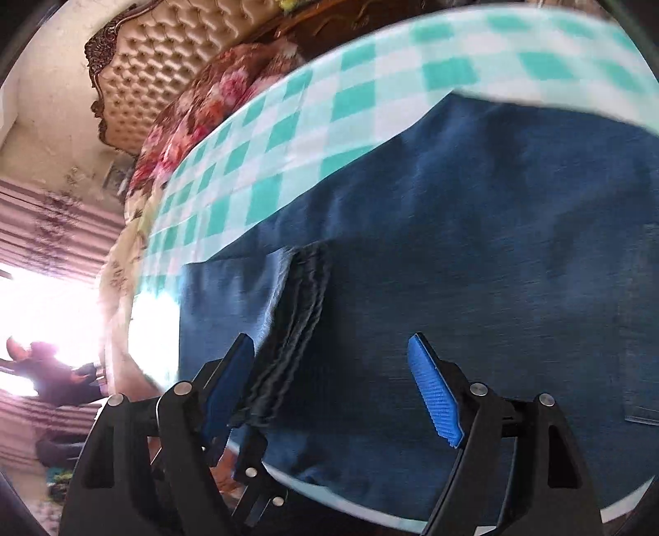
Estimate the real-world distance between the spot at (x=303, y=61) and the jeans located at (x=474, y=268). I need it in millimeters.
1076 mm

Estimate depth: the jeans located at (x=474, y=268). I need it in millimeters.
135 mm

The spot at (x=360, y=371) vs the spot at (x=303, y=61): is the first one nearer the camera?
Yes

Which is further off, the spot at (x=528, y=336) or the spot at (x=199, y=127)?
The spot at (x=199, y=127)

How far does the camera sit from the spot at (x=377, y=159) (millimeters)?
191 mm

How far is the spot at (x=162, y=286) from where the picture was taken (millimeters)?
453 mm

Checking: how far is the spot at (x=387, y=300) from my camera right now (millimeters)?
167 mm

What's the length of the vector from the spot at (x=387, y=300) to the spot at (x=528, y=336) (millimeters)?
96 mm

